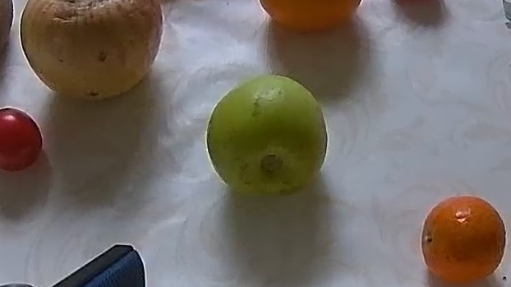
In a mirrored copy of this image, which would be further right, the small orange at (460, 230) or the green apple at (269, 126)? The green apple
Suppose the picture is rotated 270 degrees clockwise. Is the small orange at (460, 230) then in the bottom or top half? Top
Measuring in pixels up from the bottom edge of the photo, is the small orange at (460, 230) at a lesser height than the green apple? Yes
